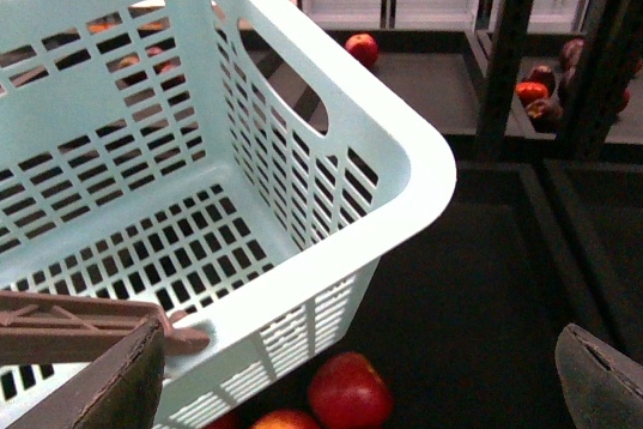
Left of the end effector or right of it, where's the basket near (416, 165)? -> right
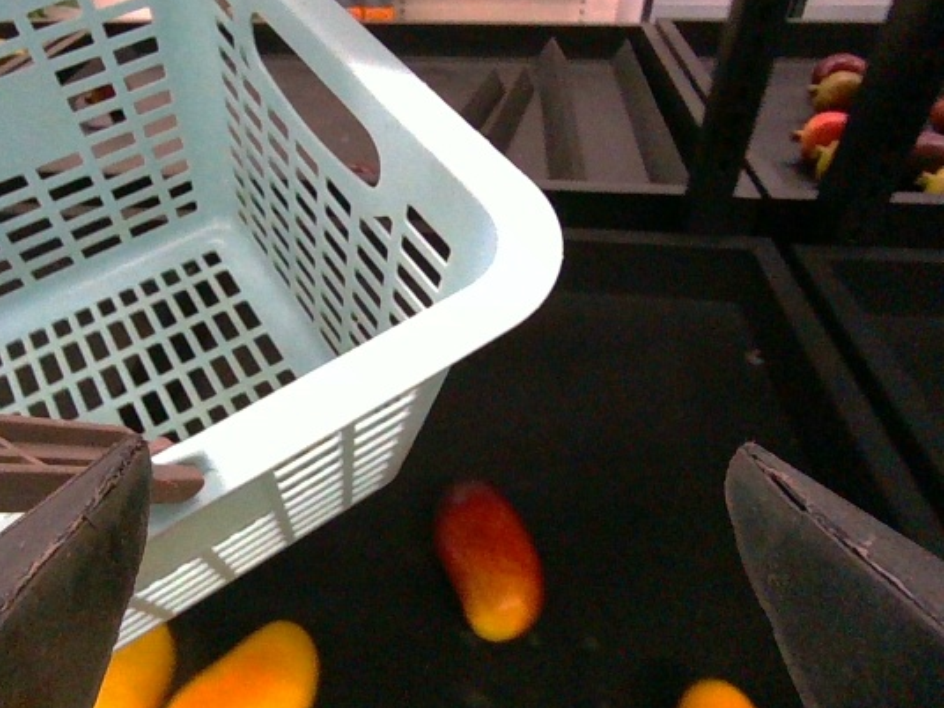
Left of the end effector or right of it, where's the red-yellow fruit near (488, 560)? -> right
